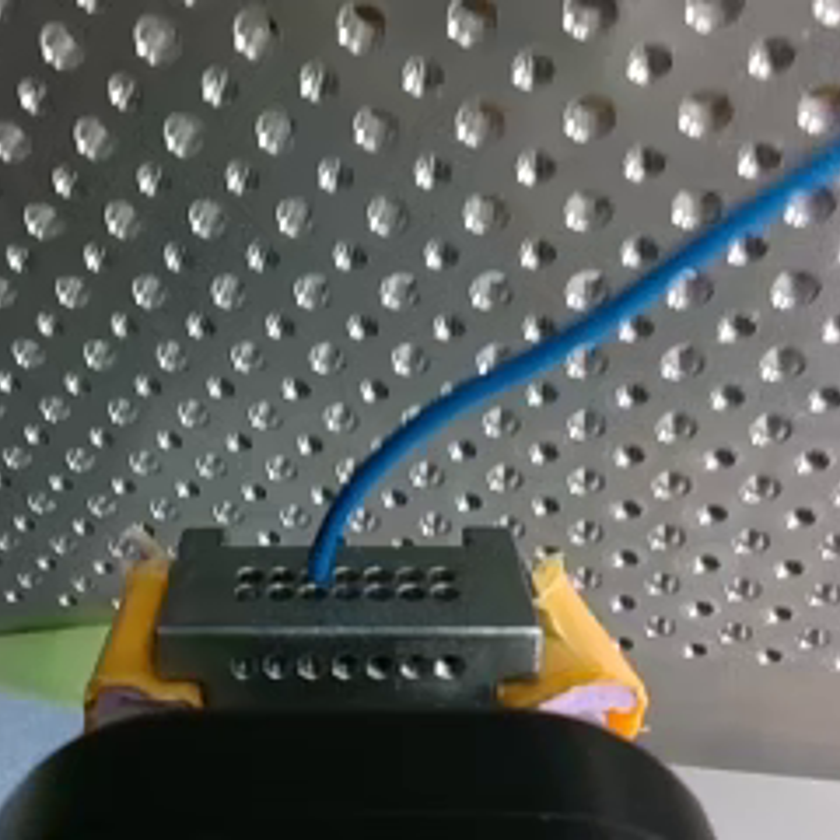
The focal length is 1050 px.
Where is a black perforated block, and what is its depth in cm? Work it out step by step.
Position in the image: (351, 607)
Opposite edges: (159, 616), (537, 616)
Size in the image = 537 - 159 = 378 px
Actual size ≈ 4.2 cm
Depth = focal length * actual size / size in the image = 1050 * 4.2 / 378 = 11.7 cm
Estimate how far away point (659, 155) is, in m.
0.201
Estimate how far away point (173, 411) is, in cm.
28.4
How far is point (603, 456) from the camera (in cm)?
26.0
